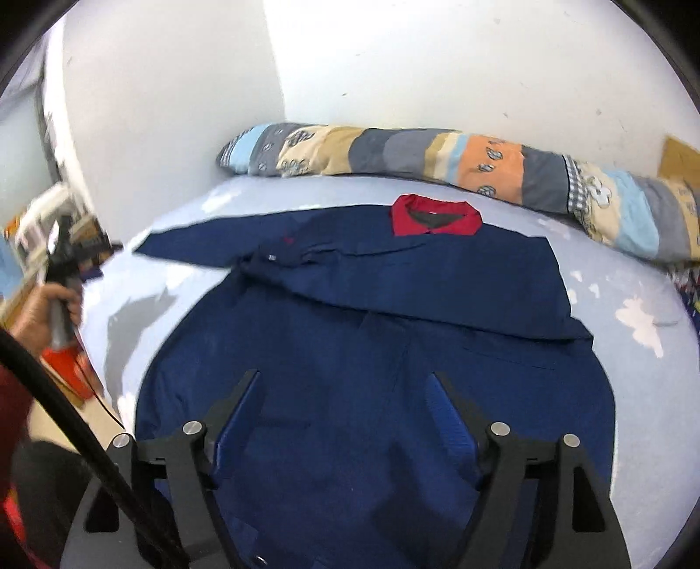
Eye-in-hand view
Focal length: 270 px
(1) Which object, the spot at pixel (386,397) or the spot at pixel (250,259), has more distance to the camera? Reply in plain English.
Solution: Of the spot at pixel (386,397) and the spot at pixel (250,259), the more distant from the viewpoint is the spot at pixel (250,259).
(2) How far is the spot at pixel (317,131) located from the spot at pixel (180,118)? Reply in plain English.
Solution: The 3D distance between the spot at pixel (317,131) and the spot at pixel (180,118) comes to 55.9 cm.
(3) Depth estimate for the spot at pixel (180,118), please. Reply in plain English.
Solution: The spot at pixel (180,118) sits 70.6 cm from the camera.
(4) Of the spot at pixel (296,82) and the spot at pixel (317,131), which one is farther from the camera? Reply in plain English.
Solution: Looking at the spot at pixel (317,131) and the spot at pixel (296,82), the one further back is the spot at pixel (296,82).
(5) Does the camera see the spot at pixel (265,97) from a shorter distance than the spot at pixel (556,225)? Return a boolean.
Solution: False
